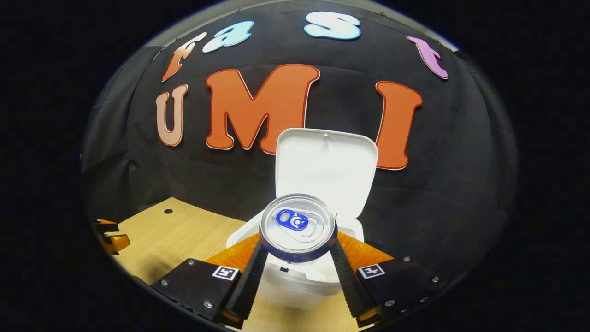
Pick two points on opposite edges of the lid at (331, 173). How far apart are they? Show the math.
Physical span ≈ 18.9 cm
Endpoints: (275, 163), (372, 181)
Span in the image = √((372 − 275)² + (181 − 163)²) = 99 px
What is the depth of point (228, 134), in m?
0.415
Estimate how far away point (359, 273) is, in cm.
6.3
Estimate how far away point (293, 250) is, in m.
0.091
